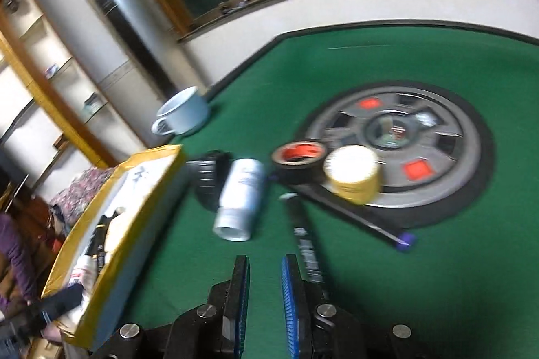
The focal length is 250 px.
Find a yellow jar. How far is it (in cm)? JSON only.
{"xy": [353, 173], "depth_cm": 17.0}
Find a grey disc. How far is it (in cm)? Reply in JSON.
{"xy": [443, 169], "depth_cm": 16.7}
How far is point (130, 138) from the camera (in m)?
1.771
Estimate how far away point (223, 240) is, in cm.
23.1
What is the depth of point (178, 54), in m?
1.511
